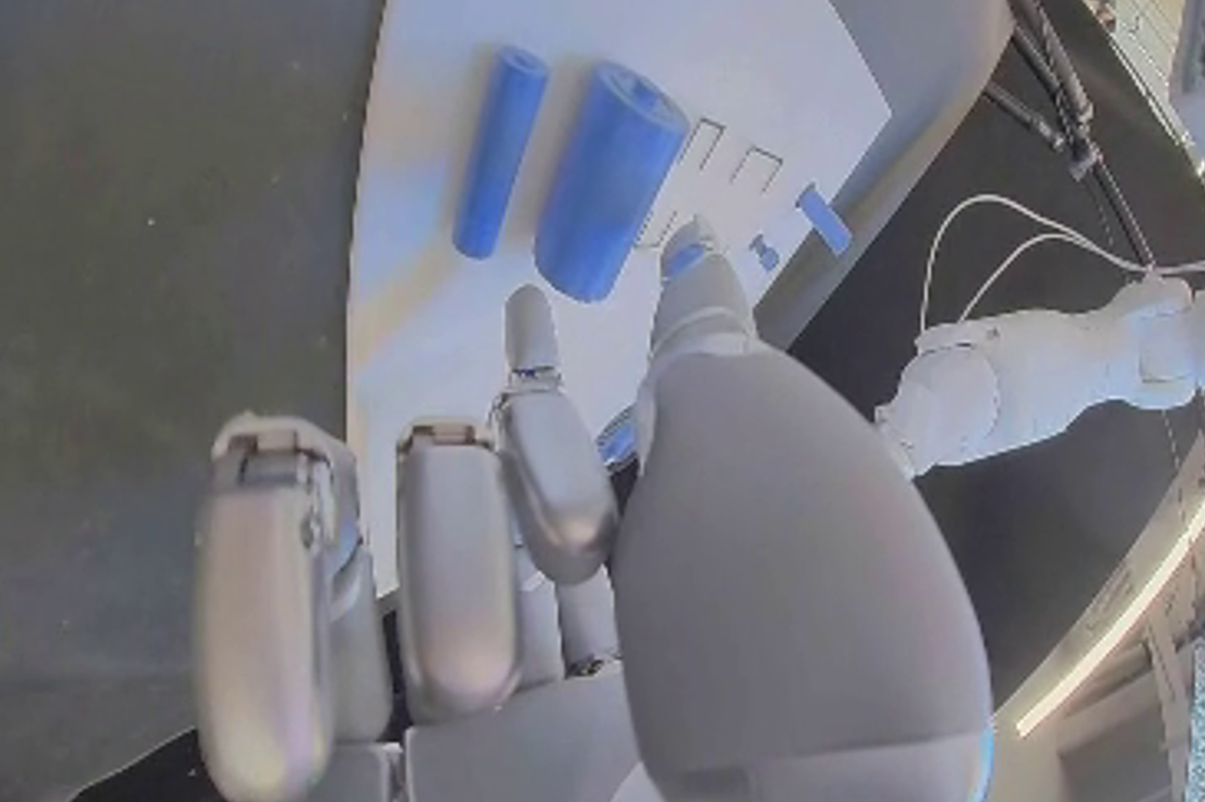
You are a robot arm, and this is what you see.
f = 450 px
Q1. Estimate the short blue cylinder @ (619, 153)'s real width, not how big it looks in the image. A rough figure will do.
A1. Around 3 cm

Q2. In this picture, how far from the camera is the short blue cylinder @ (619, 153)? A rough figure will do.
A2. Around 12 cm

